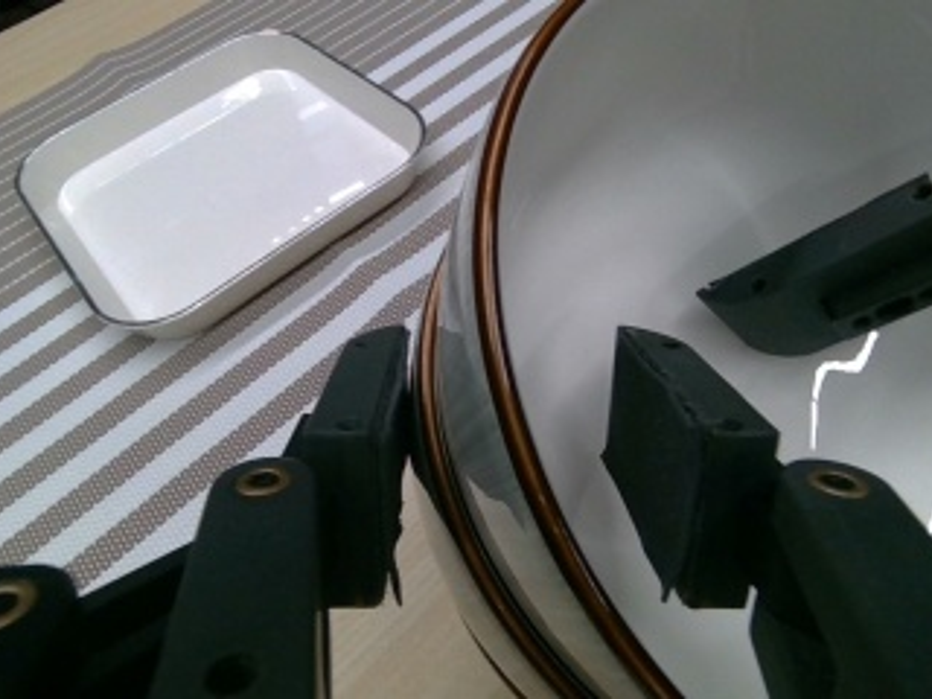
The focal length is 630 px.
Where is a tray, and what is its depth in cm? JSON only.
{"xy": [228, 167], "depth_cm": 29.3}
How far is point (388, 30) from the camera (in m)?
0.345
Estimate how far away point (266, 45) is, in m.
0.325
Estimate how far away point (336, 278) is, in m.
0.248
